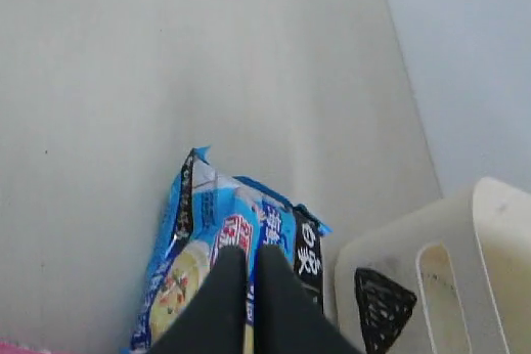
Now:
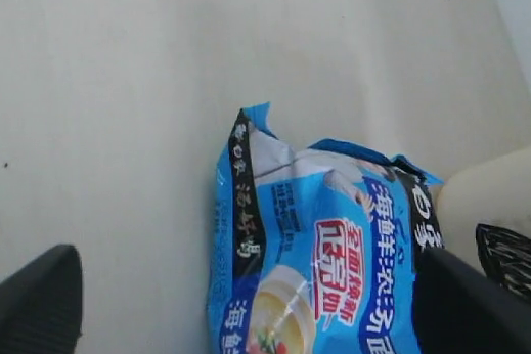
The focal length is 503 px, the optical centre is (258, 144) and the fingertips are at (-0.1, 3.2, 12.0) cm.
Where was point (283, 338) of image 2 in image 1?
[188, 276]
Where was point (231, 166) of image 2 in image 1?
[181, 183]
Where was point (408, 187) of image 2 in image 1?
[299, 221]
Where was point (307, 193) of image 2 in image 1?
[222, 200]
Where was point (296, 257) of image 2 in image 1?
[208, 237]
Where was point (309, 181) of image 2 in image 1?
[224, 192]
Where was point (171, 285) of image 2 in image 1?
[128, 249]
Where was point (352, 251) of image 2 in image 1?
[242, 236]
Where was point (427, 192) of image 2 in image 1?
[315, 231]
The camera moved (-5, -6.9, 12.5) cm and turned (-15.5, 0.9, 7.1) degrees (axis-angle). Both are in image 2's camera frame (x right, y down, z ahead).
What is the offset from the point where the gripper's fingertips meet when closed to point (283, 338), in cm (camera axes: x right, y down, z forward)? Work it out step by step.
In image 1: (188, 276)
Lens distortion: small
Corrected for the turn = (188, 276) rotated by (15.5, -0.9, -7.1) degrees = (191, 145)
Parallax in y = 145 - 338 = -193 px
Pixels from centre = 145 - 144 = 1 px
Depth = (focal length × move down - pixels from centre × move ahead) / parallax = (503 × (-6.9) - 1 × 12.5) / (-193) = (-3470.7 - 12.5) / (-193) = -3483.2 / (-193) = 18.0 cm
Right of the camera = (x - centre x) × depth / focal length = (283 - 258) × 18.0 / 503 = 0.9 cm
Down from the camera = (y - centre y) × depth / focal length = (338 - 144) × 18.0 / 503 = 6.9 cm
Offset = (right, down, depth) - fingertips = (0.9, 6.9, 18.0) - (-0.1, 3.2, 12.0) = (1.0, 3.7, 6.0) cm
Would the fingertips close on that exact spot? no
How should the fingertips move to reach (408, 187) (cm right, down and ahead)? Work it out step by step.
In image 1: (299, 221)
Lens distortion: small
Corrected for the turn = (299, 221) rotated by (15.5, -0.9, -7.1) degrees = (292, 79)
Parallax in x = 292 - 408 = -116 px
Pixels from centre = 292 - 258 = 34 px
Depth = (focal length × move right - pixels from centre × move ahead) / parallax = (503 × (-5) - 34 × 12.5) / (-116) = (-2515 - 425) / (-116) = -2940 / (-116) = 25.3 cm
Right of the camera = (x - centre x) × depth / focal length = (408 - 258) × 25.3 / 503 = 7.5 cm
Down from the camera = (y - centre y) × depth / focal length = (187 - 144) × 25.3 / 503 = 2.2 cm
Offset = (right, down, depth) - fingertips = (7.5, 2.2, 25.3) - (-0.1, 3.2, 12.0) = (7.6, -1.0, 13.3) cm
Would the fingertips close on that exact spot? no
